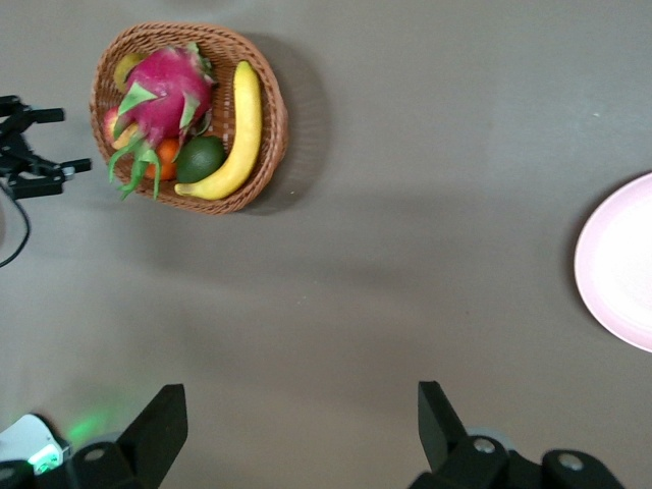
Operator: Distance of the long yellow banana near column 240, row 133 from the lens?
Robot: 52.0 cm.
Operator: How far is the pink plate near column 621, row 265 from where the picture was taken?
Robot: 41.6 cm.
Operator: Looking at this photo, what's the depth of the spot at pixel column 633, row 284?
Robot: 41.5 cm.
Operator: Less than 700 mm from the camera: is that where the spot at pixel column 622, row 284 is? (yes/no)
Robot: Yes.
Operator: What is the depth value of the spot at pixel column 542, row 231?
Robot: 44.9 cm.
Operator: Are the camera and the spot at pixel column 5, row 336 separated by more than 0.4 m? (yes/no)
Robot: Yes.
